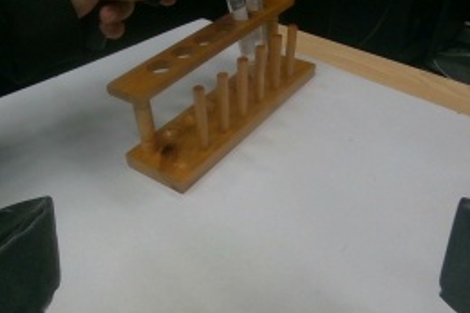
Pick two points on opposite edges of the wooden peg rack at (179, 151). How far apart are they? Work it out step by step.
Actual size ≈ 10.2 cm
Edge pixels: (186, 39), (244, 137)
Size in pixels = sqrt((244 - 186)^2 + (137 - 39)^2) = 114 px
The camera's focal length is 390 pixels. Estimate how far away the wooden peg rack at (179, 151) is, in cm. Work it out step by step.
Distance from the camera = focal length * actual size / size in pixels = 390 * 10.2 / 114 = 34.9 cm
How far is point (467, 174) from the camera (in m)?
0.321
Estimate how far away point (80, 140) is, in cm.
40.2
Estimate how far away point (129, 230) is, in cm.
30.8
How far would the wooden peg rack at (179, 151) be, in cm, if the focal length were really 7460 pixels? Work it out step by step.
Distance from the camera = focal length * actual size / size in pixels = 7460 * 10.2 / 114 = 667.5 cm
